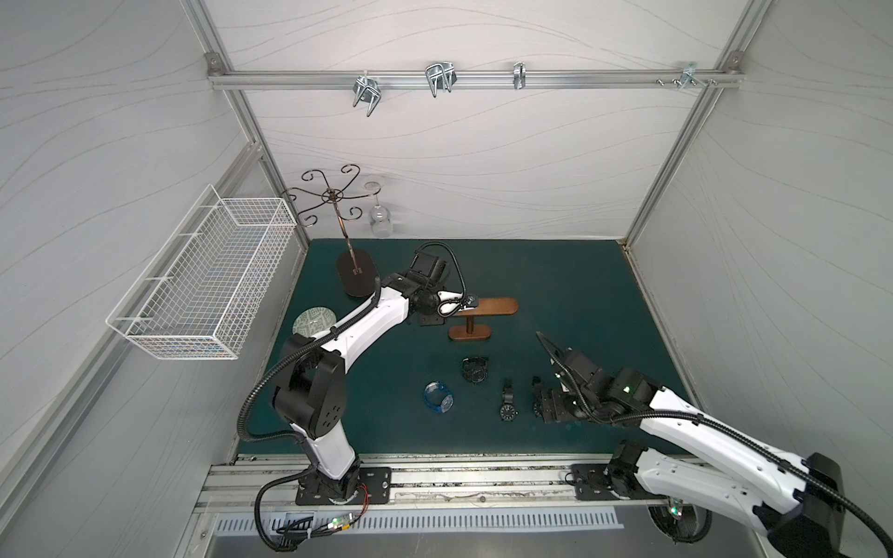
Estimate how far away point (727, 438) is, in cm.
46.9
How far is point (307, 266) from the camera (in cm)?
117.1
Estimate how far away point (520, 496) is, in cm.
74.1
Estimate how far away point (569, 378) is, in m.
0.599
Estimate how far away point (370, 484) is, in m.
0.755
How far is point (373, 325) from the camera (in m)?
0.545
